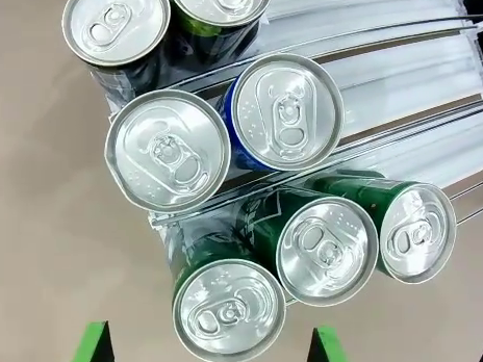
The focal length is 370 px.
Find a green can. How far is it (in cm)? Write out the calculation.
Location: (228, 308)
Edges: (174, 295), (279, 285)
Apparent size = √((279 - 174)² + (295 - 285)²) = 105 px
True size ≈ 4.7 cm
Distance from the camera = focal length · true size / apparent size = 370 · 4.7 / 105 = 16.6 cm
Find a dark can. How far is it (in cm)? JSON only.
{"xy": [219, 5], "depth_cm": 15.6}
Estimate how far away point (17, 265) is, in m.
0.294
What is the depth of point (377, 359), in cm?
33.9
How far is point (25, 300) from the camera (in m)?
0.300
